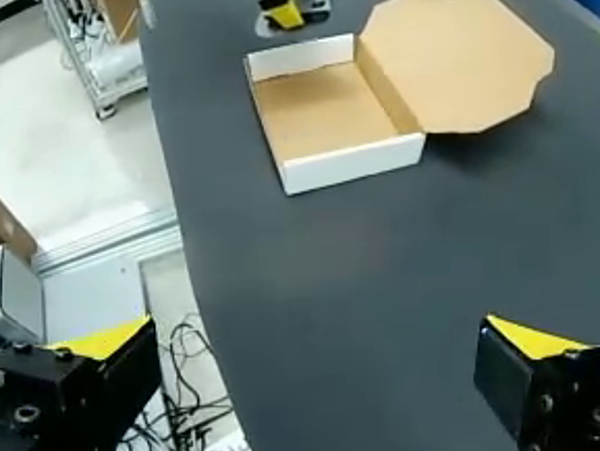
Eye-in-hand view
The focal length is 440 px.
Question: Answer this for the image: the surface at (x=175, y=443) closer to the camera than the surface at (x=113, y=260)? Return a boolean.
Answer: True

Question: What depth does the camera see the surface at (x=13, y=316) at? (in m)
Answer: 0.927 m

Question: For this image, determine the depth of the surface at (x=216, y=348). (in m)
Answer: 0.349 m

Question: Camera-to-surface at (x=173, y=225) range? (in m)
Answer: 1.355 m

Question: Tell me whether the surface at (x=104, y=55) is closer to the camera than the surface at (x=412, y=252). Return a boolean.
Answer: False

Question: Judging from the image, how far is the surface at (x=104, y=55) from the surface at (x=175, y=443)? (in m)
Answer: 1.539 m

